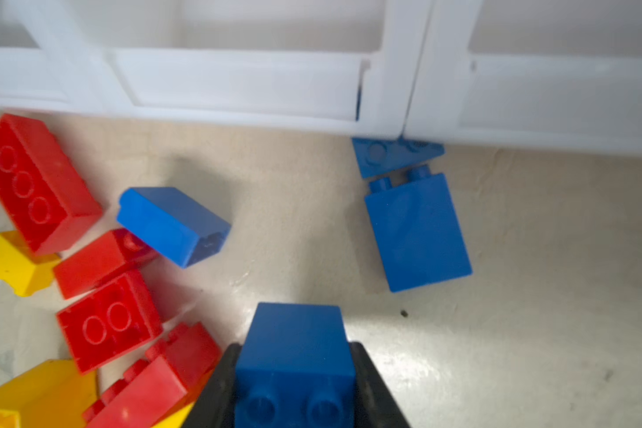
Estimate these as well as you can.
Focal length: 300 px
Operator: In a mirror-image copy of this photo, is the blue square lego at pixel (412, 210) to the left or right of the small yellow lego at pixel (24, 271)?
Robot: left
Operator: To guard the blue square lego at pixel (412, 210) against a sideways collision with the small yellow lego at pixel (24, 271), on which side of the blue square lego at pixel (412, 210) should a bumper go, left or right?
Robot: left
